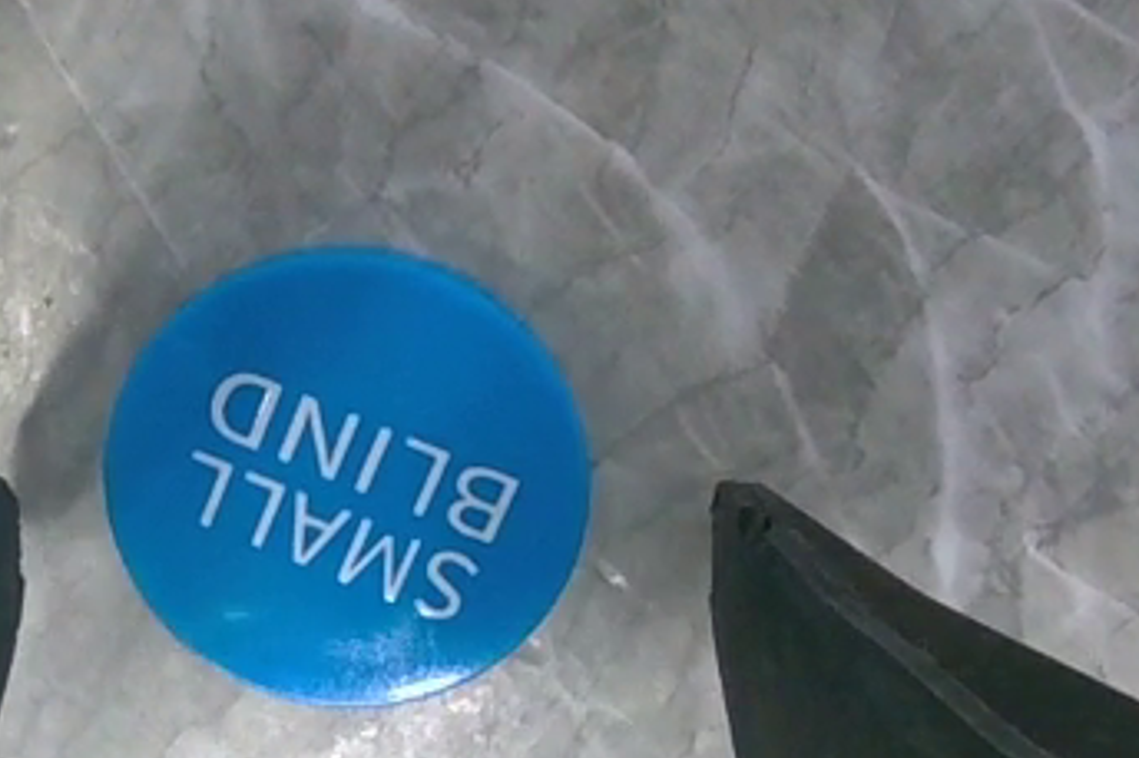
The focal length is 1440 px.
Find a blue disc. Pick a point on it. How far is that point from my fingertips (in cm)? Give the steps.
Where the fingertips would meet: at (357, 508), depth ≈ 14.9 cm
Blue disc: at (342, 448), depth ≈ 14.7 cm
Forward = object depth − fingertip depth = 14.7 − 14.9 = -0.2 cm
Right of the fingertips ≈ -0.2 cm
Down from the fingertips ≈ -0.6 cm
Distance = √(forward² + right² + down²) = √((-0.2)² + (-0.2)² + (-0.6)²) = 0.7 cm
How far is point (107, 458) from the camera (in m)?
0.15
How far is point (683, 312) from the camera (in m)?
0.15
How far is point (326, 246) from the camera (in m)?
0.14
